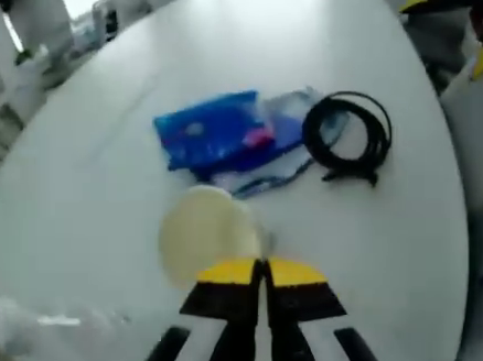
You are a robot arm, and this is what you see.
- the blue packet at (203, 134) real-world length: 12 centimeters
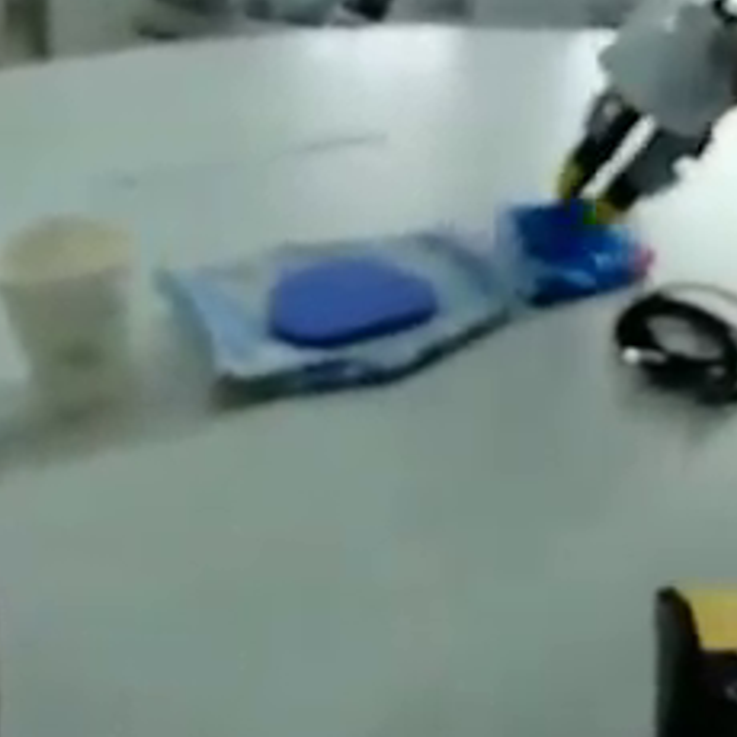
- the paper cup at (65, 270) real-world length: 10 centimeters
